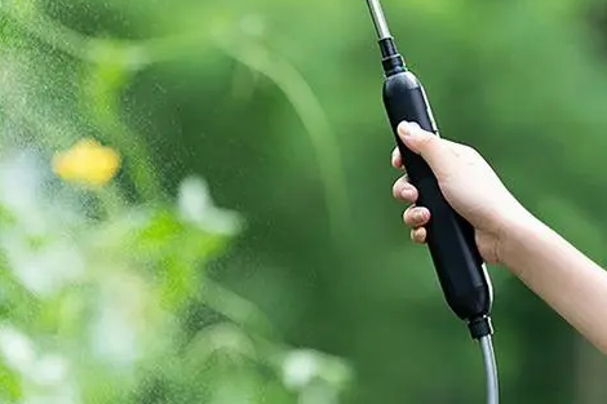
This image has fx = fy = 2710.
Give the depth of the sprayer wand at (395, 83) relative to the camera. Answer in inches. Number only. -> 77.5
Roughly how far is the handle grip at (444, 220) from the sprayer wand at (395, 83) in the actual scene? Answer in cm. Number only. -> 10.5
